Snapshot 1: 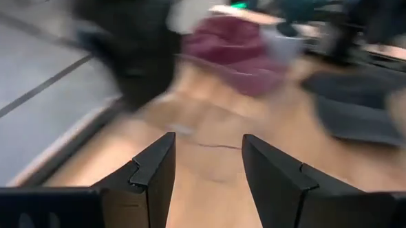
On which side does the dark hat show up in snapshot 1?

Right

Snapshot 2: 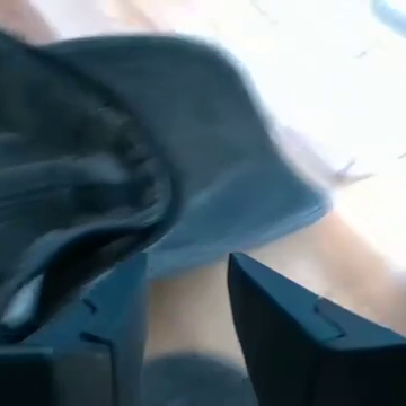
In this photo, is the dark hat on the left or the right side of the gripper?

Left

